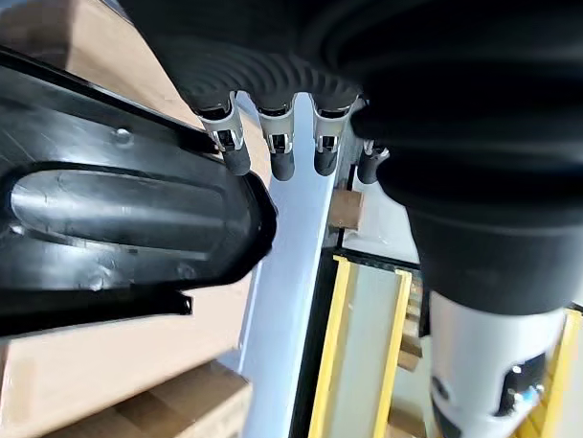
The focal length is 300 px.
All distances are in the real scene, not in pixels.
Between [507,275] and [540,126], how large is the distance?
1.03 inches

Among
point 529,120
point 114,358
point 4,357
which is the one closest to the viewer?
point 529,120

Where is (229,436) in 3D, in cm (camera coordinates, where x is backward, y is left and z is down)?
(-30.8, 6.7, 23.4)

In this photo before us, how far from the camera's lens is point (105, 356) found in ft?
0.701

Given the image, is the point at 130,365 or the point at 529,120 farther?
the point at 130,365

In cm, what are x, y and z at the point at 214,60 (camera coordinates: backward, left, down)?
(-8.0, 1.9, -4.0)

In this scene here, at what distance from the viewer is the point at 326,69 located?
0.069 meters

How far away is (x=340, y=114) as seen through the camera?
134mm

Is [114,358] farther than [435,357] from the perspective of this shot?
Yes

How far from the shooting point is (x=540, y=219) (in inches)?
1.88

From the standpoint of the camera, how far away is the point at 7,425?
164mm

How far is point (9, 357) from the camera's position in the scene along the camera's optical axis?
0.160 m

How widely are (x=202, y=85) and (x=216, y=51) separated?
20 millimetres

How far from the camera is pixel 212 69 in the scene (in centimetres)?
8.4

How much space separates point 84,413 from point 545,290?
28.1cm

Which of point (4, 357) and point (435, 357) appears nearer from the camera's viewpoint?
point (435, 357)

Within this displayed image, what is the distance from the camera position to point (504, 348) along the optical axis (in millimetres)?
59

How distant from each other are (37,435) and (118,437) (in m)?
0.055

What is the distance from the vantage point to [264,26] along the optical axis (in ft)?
0.213

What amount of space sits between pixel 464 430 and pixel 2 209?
193 millimetres

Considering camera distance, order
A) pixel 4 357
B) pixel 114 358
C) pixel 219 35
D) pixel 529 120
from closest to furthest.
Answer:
pixel 529 120
pixel 219 35
pixel 4 357
pixel 114 358

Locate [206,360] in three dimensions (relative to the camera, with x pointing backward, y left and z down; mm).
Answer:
(-319, 93, 156)
